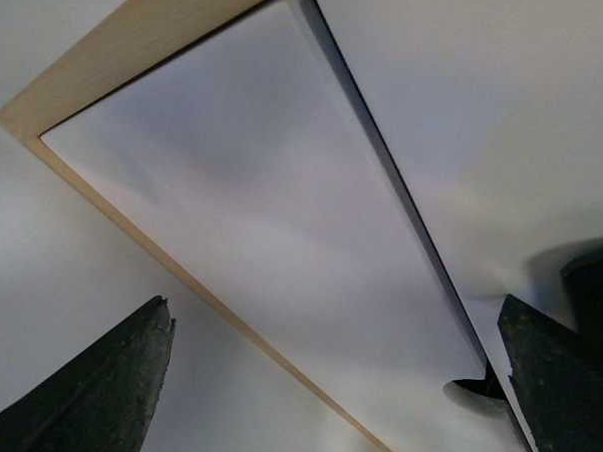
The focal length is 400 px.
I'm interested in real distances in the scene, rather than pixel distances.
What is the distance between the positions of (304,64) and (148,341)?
6.4cm

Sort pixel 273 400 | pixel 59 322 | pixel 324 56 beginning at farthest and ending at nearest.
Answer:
pixel 273 400 → pixel 59 322 → pixel 324 56

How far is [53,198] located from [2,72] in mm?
43

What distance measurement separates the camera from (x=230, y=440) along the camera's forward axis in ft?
0.616

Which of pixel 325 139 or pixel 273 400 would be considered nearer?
pixel 325 139

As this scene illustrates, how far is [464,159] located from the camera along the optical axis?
0.233ft

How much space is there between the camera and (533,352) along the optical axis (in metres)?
0.089

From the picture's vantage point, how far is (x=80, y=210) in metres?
0.144

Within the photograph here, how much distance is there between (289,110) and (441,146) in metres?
0.028

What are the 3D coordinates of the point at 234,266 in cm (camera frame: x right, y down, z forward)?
(-2.3, 1.4, 13.8)

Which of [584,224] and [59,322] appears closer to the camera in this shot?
[584,224]

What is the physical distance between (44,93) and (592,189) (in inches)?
4.95

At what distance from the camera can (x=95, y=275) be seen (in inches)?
5.75

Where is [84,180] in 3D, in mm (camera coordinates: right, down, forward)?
(-73, -15, 134)

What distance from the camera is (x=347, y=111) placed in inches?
2.81

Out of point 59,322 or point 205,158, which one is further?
point 59,322

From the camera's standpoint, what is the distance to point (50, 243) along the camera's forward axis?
135mm

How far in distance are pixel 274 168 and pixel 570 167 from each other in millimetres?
55

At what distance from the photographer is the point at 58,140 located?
0.390ft

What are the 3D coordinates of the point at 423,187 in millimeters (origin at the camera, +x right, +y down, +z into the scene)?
(24, -7, 79)

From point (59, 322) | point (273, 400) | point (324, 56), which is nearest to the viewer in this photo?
point (324, 56)

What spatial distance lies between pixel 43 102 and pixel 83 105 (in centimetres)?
1.7

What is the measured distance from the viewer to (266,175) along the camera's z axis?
0.092 metres
